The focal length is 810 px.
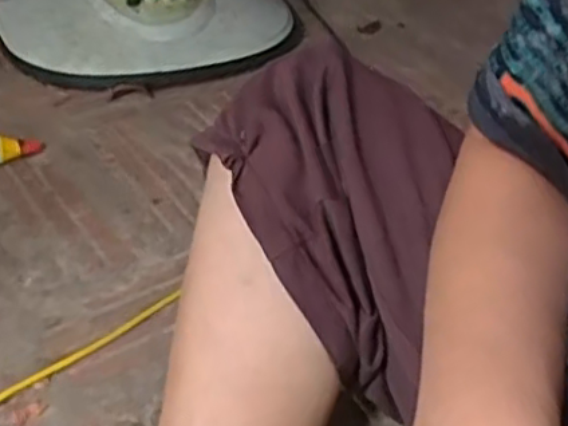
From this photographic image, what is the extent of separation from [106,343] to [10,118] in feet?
0.994

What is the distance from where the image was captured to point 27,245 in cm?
63.7

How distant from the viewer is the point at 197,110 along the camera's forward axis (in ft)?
2.615

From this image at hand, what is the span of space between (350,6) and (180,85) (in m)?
0.278

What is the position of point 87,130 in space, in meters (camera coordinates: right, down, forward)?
(-0.184, -0.077, 0.756)

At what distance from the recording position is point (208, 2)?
852 millimetres

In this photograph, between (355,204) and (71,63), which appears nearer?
(355,204)

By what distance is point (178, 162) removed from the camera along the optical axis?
28.97 inches

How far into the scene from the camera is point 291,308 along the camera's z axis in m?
0.411

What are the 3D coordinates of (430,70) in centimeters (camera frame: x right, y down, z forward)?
(16.7, -16.3, 92.3)

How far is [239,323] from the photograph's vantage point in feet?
1.321

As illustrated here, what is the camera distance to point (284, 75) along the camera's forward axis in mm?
452

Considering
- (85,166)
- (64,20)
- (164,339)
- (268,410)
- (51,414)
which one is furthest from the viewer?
(64,20)

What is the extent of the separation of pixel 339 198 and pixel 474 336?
139mm

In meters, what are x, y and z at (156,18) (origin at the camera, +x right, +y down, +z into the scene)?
(-0.130, -0.198, 0.822)

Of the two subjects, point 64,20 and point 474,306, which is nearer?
point 474,306

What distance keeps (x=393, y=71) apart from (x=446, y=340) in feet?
2.149

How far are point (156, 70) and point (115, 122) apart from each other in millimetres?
79

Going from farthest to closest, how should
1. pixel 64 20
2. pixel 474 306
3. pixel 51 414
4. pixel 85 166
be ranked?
1. pixel 64 20
2. pixel 85 166
3. pixel 51 414
4. pixel 474 306

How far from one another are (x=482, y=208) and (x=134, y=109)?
1.658 feet

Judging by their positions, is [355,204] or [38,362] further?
[38,362]

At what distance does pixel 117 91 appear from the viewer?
0.796m

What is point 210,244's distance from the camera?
431 mm
